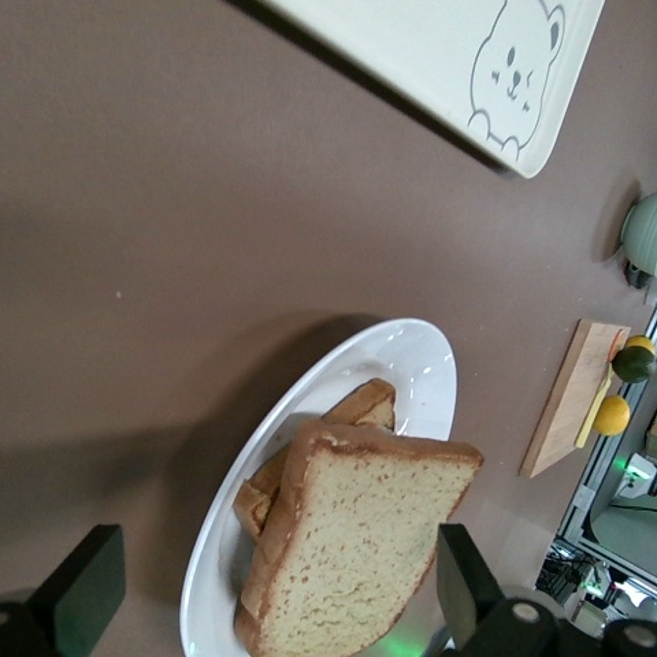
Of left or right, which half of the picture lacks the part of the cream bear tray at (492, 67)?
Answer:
Left
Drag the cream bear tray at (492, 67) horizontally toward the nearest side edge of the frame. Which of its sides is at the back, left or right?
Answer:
Left
